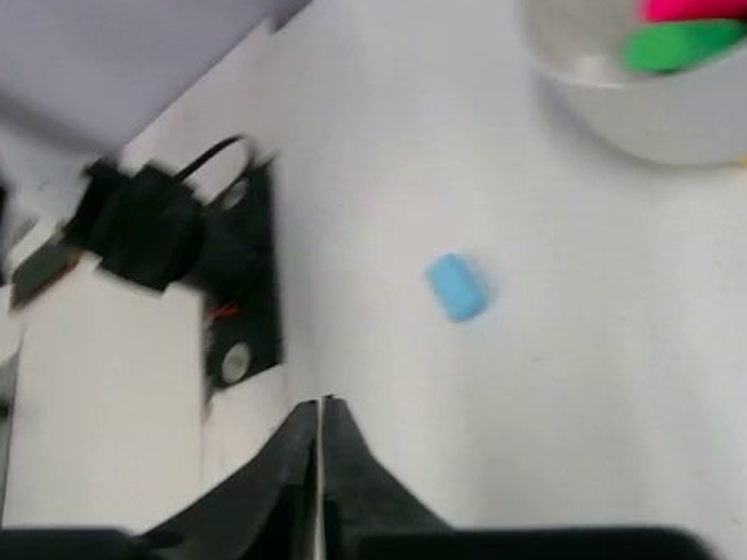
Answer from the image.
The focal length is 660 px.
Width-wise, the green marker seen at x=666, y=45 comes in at 1.6 centimetres.
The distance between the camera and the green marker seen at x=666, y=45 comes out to 23.7 centimetres.
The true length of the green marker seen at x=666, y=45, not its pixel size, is 3.9 centimetres.
